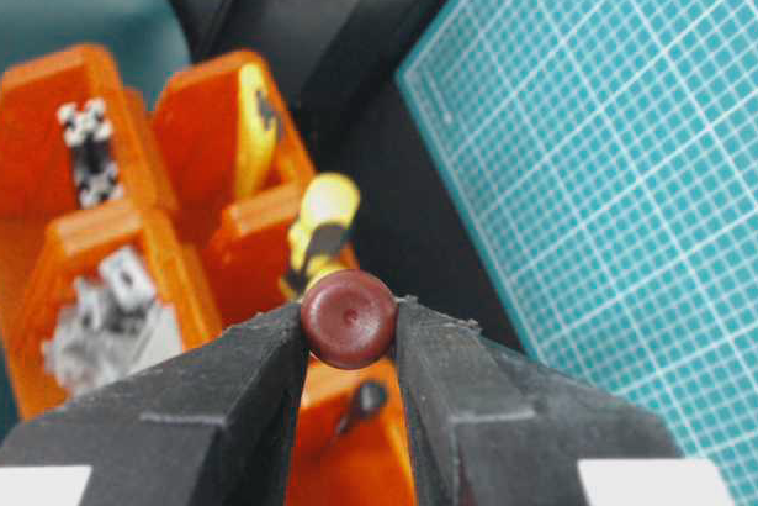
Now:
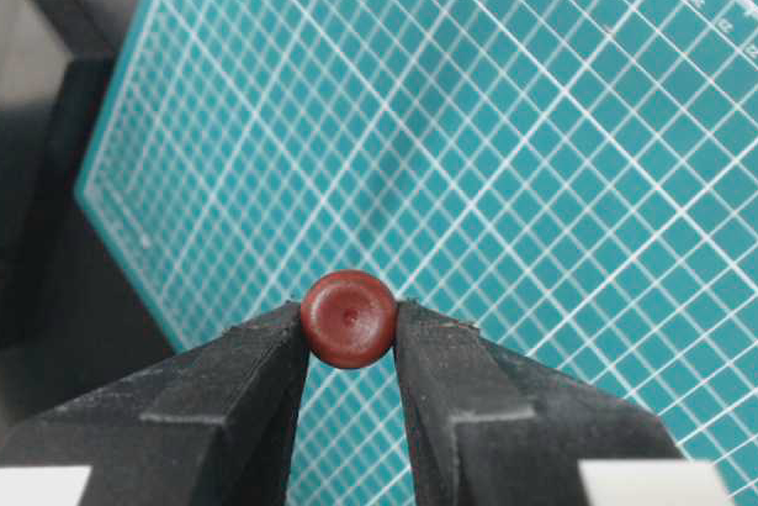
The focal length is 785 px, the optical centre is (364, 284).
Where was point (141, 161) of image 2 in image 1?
[459, 60]
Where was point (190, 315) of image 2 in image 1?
[471, 175]
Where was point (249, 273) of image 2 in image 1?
[528, 151]
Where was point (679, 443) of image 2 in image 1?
out of view
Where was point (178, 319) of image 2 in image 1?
[460, 178]
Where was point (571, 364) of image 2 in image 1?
[753, 238]
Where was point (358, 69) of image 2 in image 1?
[650, 25]
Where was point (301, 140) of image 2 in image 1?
[594, 65]
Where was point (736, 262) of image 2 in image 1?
out of view
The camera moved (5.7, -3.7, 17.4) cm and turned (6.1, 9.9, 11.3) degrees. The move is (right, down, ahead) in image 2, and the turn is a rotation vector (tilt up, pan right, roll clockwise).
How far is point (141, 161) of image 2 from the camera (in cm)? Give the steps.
In image 1: (459, 60)
Lens distortion: small
With the camera's turn undone = (459, 60) rotated by (-6.1, -9.9, -11.3) degrees = (287, 147)
Parallax in x = 287 − 141 = 146 px
Pixels from centre = 287 − 364 = -77 px
Depth = (focal length × move right − pixels from centre × move ahead) ÷ parallax = (785 × 5.7 − (-77) × 17.4) ÷ 146 = (4474.5 − (-1339.8)) ÷ 146 = 5814.3 ÷ 146 = 39.8 cm
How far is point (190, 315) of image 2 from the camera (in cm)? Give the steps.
In image 1: (471, 175)
Lens distortion: small
With the camera's turn undone = (471, 175) rotated by (-6.1, -9.9, -11.3) degrees = (320, 254)
Parallax in x = 320 − 190 = 130 px
Pixels from centre = 320 − 364 = -44 px
Depth = (focal length × move right − pixels from centre × move ahead) ÷ parallax = (785 × 5.7 − (-44) × 17.4) ÷ 130 = (4474.5 − (-765.6)) ÷ 130 = 5240.1 ÷ 130 = 40.3 cm
